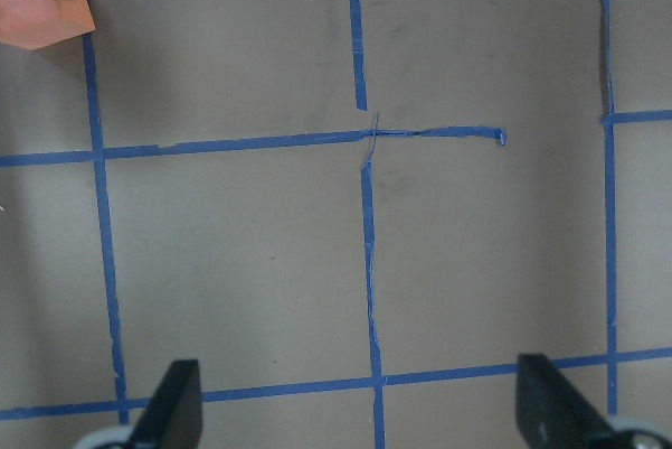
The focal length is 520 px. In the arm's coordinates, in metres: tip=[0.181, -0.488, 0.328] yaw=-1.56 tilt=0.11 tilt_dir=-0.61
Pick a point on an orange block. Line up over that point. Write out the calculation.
Orange block: at (41, 18)
Where the gripper would land: (310, 238)
Offset right in the picture ≈ -0.207 m
Offset up in the picture ≈ 0.188 m
Picture right, in the arm's axes = (cos(yaw), sin(yaw)) = (cos(-1.56), sin(-1.56)) = (0.011, -1.000)
Picture up, in the arm's axes = (-sin(yaw), cos(yaw)) = (1.000, 0.011)
Move = offset right * picture right + offset up * picture up = -0.207 * (0.011, -1.000) + 0.188 * (1.000, 0.011) = (0.186, 0.209) m
New position = tip + move = (0.181, -0.488) + (0.186, 0.209) = (0.367, -0.279) m
Distance to move = sqrt(0.186^2 + 0.209^2) = 0.280 m
Lined up already (within 0.02 m)? 0.280 >= 0.02, so no
